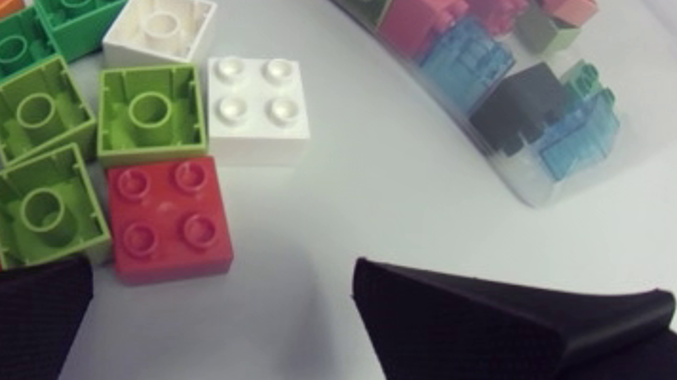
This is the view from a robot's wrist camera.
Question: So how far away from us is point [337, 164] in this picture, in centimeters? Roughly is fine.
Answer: 16 cm.

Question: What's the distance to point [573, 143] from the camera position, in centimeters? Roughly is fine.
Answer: 14 cm.

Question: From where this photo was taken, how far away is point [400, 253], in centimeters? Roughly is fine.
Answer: 15 cm.

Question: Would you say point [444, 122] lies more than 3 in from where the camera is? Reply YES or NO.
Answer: YES.

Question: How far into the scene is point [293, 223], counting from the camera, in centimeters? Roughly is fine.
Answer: 14 cm.

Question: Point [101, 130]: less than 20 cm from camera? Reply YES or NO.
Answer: YES.

